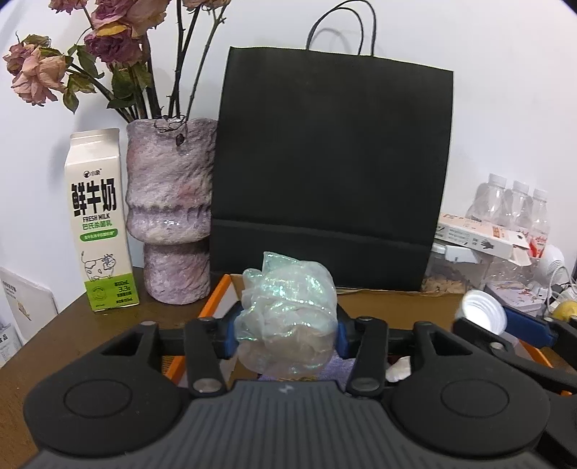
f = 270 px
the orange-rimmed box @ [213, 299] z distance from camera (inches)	9.3
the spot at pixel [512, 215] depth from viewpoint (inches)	13.2
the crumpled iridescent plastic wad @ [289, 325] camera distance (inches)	4.3
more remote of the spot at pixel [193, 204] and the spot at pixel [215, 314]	spot at pixel [193, 204]
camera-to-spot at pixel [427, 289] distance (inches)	11.6
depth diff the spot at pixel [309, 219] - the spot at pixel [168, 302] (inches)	-2.1
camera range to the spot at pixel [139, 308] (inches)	12.6
